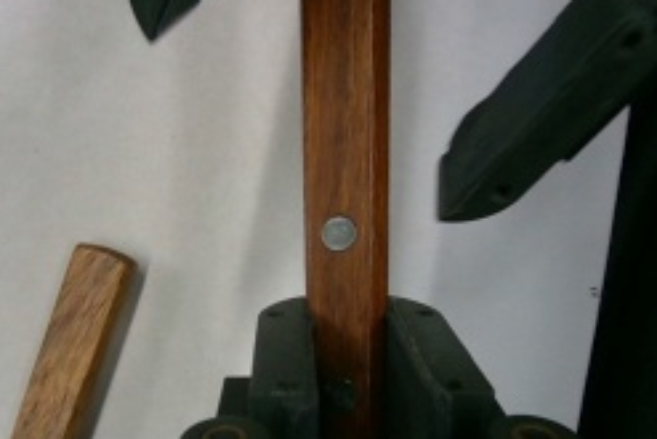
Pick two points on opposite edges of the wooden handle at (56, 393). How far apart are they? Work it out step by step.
Actual size ≈ 1.5 cm
Opposite edges: (31, 385), (89, 404)
Size in pixels = sqrt((89 - 31)^2 + (404 - 385)^2) = 61 px
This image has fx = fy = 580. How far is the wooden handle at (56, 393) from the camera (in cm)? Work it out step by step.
Depth = focal length * actual size / size in pixels = 580 * 1.5 / 61 = 14.3 cm
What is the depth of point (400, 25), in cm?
16.9
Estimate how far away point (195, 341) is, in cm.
15.5
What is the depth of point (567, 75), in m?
0.077
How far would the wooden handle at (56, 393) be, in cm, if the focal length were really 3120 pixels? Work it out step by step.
Depth = focal length * actual size / size in pixels = 3120 * 1.5 / 61 = 76.7 cm
